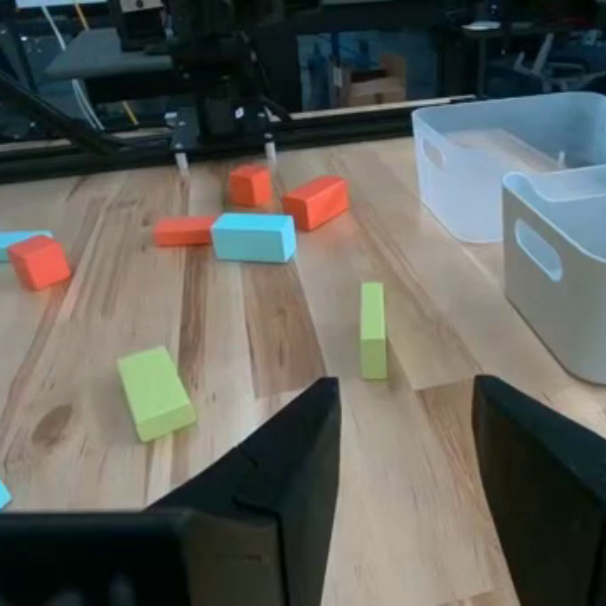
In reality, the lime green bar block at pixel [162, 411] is 28 millimeters wide.
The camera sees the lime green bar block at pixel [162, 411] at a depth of 284 millimeters.
